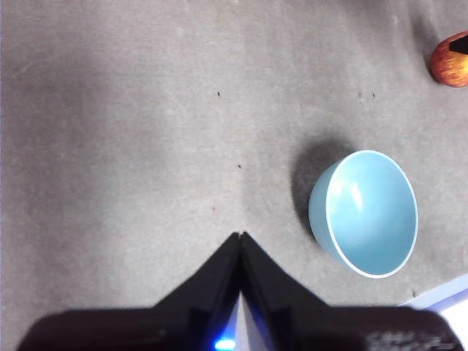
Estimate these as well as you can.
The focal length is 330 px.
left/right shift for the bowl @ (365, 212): right by 14.1 centimetres
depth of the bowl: 37.7 centimetres
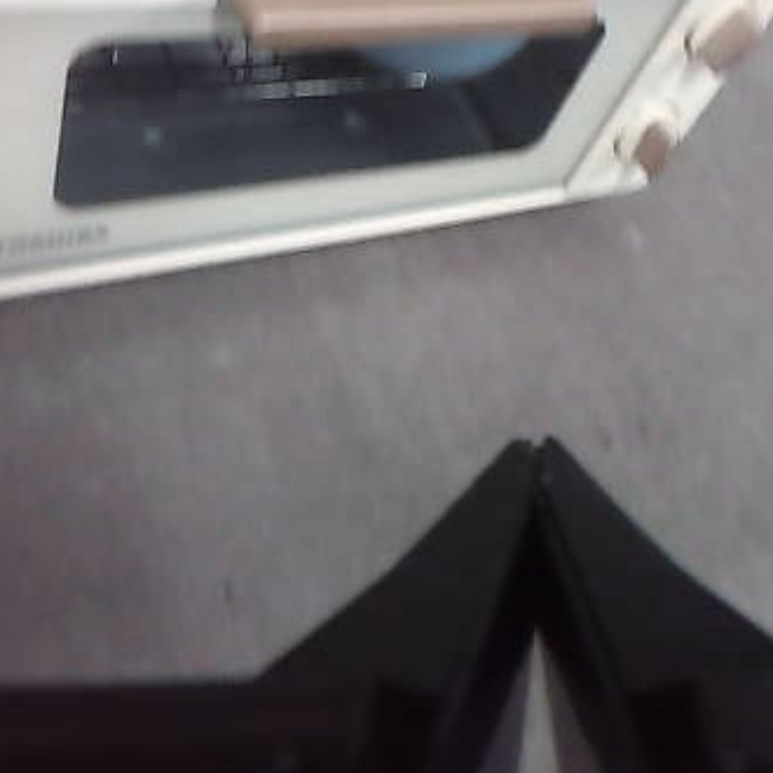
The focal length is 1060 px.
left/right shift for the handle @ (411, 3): left by 4.2 centimetres
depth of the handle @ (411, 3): 35.7 centimetres
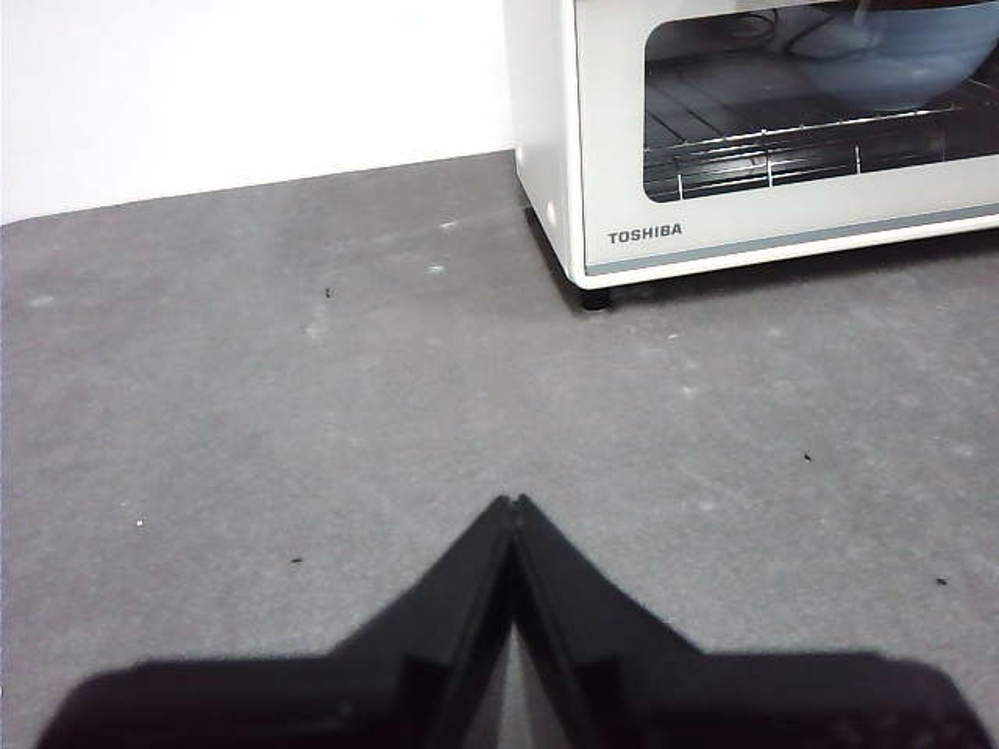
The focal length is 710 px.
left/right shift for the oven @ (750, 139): right by 12.5 centimetres
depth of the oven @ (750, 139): 37.4 centimetres
